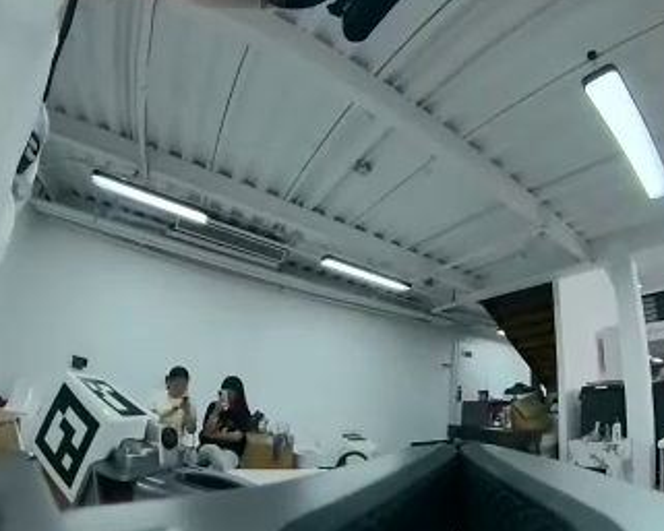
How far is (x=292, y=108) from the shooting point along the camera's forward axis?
7.161 ft

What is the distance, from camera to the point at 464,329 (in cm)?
465.8

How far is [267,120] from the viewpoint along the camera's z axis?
2.344 m

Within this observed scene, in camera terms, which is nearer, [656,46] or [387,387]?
[656,46]

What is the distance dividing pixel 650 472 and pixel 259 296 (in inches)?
198.01

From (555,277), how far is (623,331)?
1.124m

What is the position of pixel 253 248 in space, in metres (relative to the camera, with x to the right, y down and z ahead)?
(-0.941, -0.199, 3.998)

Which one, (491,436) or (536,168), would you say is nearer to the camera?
(536,168)

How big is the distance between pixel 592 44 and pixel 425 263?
2.996m

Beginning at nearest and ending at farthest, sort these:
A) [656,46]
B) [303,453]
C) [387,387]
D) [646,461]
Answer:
[656,46] → [646,461] → [303,453] → [387,387]

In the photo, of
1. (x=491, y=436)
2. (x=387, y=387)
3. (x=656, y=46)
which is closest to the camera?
(x=656, y=46)

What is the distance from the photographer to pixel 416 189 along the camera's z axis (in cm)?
268.1

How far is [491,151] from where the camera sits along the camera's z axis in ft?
6.613

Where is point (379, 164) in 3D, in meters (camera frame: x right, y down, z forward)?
(0.347, -0.819, 2.512)

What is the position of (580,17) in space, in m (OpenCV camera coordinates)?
(1.044, -1.290, 0.997)

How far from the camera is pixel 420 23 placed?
1.397 m

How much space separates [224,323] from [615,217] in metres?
4.794

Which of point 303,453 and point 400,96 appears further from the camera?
point 303,453

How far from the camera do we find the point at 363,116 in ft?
6.899

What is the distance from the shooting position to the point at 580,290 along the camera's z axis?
10.619 ft

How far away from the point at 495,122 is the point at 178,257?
4087 millimetres

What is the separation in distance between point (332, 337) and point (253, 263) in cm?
157.2

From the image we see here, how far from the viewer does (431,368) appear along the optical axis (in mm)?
5159
